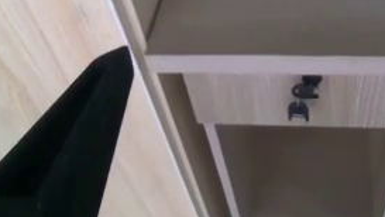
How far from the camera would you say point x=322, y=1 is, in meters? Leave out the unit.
0.490

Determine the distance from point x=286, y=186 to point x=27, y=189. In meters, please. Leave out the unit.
0.950

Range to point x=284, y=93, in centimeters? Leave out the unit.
51.1

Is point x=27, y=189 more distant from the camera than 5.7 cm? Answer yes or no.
yes

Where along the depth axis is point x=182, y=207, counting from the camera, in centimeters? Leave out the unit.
79.3

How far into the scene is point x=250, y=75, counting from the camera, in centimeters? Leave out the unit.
49.7

